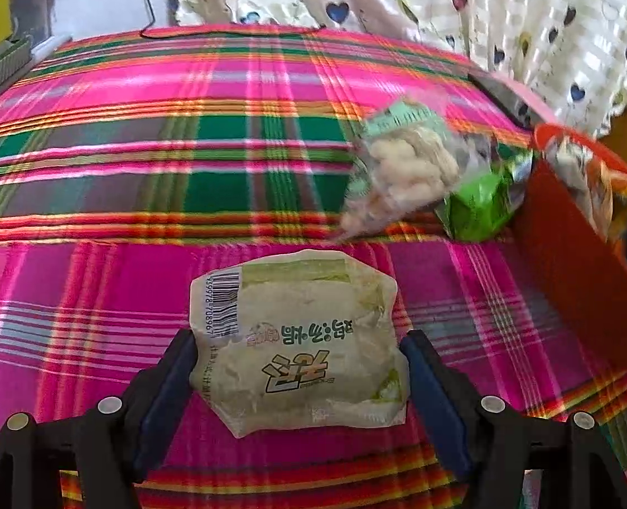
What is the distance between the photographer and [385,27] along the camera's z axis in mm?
542

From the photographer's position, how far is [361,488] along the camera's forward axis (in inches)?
4.14

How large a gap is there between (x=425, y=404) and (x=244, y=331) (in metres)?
0.060

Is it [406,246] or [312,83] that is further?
[312,83]

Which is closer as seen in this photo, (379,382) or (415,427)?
(379,382)

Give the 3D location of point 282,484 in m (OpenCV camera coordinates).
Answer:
(-0.010, 0.083, 0.103)

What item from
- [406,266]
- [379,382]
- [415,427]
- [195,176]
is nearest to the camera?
[379,382]

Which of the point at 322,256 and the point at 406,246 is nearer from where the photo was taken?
the point at 322,256

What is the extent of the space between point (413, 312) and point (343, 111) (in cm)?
19.8

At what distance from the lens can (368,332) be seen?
109mm

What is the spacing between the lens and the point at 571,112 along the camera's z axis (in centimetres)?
67.3

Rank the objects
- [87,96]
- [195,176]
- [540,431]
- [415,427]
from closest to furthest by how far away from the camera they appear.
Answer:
[540,431], [415,427], [195,176], [87,96]

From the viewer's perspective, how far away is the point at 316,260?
122mm

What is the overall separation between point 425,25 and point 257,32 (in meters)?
0.362

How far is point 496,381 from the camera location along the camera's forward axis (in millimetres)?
139

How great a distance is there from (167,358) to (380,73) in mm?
393

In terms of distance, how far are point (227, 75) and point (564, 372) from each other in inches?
14.61

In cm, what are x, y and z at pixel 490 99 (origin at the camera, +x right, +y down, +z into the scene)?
(24.7, -21.2, 39.5)

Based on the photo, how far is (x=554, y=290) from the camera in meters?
0.171

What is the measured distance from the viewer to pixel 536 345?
15.4 centimetres

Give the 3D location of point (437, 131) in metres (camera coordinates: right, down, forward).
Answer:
(0.062, -0.060, 0.154)

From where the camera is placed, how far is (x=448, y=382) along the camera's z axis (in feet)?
0.281

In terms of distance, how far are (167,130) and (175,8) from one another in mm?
473
